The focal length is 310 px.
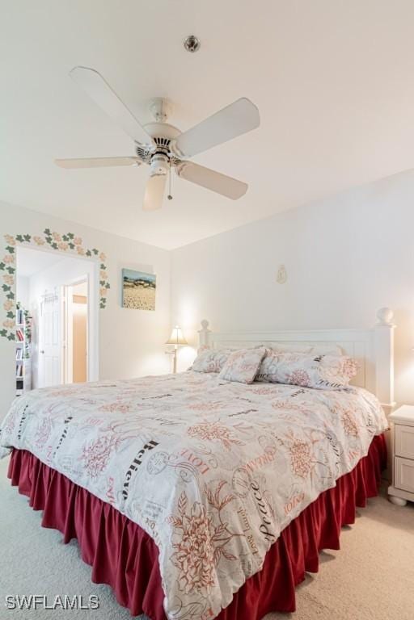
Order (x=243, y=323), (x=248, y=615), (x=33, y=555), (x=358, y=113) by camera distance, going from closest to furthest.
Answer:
(x=248, y=615)
(x=33, y=555)
(x=358, y=113)
(x=243, y=323)

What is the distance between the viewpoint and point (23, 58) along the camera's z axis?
61.7 inches

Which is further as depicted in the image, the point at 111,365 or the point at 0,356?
the point at 111,365

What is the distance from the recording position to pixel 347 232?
9.57 ft

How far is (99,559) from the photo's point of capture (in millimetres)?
1317

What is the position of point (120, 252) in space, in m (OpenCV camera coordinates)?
(-1.14, -0.77, 4.17)

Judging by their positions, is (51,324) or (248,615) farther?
(51,324)

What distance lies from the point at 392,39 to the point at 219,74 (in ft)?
2.69

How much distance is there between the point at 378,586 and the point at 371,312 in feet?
6.31

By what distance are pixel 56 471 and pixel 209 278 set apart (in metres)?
2.92

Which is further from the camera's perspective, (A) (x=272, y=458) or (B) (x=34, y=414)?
(B) (x=34, y=414)

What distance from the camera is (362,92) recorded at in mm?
1757

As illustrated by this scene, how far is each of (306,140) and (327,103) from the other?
1.09 ft

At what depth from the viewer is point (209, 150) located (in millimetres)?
2289

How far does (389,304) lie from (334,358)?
70 cm

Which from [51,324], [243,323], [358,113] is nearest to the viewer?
[358,113]

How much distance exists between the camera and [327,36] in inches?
56.9

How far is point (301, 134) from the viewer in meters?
2.11

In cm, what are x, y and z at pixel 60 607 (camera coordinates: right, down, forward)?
(-60, 122, 128)

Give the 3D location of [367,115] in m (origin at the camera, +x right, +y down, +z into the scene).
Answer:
(0.99, -1.20, 1.94)

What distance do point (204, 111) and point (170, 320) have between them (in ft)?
10.5

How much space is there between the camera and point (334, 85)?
1.71 m

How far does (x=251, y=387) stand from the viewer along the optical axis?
7.86ft
